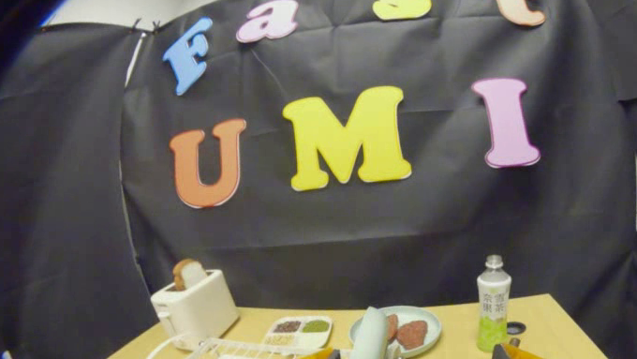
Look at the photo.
Between pixel column 294, row 183 and pixel column 535, row 313, the more distant from the lens is pixel column 294, row 183.
Pixel column 303, row 174 sits 870 mm from the camera.
Seen from the camera, pixel column 257, row 356 lies at a depth of 524 mm.
Pixel column 622, row 63 sits 506 mm from the camera.
From pixel column 495, row 211 to pixel column 309, row 286 it is 595 mm.
Pixel column 309, row 286 sits 857 mm from the camera.
